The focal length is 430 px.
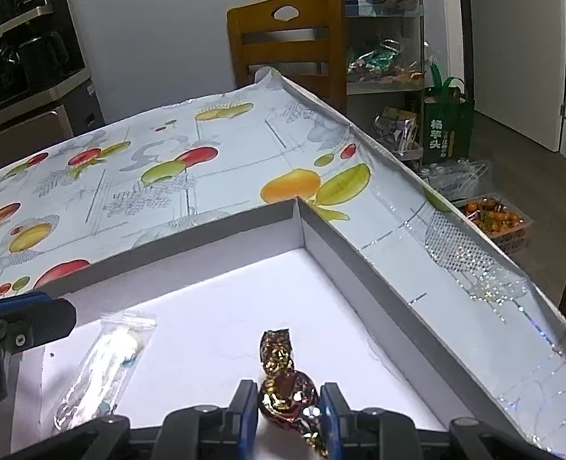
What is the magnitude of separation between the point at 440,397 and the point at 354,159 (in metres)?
0.238

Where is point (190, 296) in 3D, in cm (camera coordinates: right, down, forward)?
(-5.8, 4.1, 26.0)

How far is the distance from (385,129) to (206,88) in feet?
2.156

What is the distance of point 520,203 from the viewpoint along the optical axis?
5.579ft

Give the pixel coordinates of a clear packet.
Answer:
(105, 367)

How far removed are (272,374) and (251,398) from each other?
31 millimetres

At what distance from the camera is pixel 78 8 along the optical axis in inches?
48.30

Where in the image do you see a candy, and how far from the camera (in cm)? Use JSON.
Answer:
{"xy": [285, 397], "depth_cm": 13.7}

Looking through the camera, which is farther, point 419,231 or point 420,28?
point 420,28

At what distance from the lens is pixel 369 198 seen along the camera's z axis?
1.014ft

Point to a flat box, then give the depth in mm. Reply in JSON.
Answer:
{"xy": [335, 249], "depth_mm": 236}

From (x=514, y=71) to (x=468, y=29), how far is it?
1.433 feet

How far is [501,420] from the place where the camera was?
0.393 feet

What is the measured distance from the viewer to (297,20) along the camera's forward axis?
123.6cm

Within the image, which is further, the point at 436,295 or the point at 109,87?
the point at 109,87

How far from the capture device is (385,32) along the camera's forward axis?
1329mm

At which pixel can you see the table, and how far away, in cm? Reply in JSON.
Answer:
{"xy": [114, 181], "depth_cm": 47.2}

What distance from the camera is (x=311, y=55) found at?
1.274 m

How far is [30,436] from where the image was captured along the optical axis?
17.0cm

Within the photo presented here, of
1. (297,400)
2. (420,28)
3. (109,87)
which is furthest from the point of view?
(109,87)

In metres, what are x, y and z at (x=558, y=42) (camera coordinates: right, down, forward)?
(1.450, -1.063, 1.776)
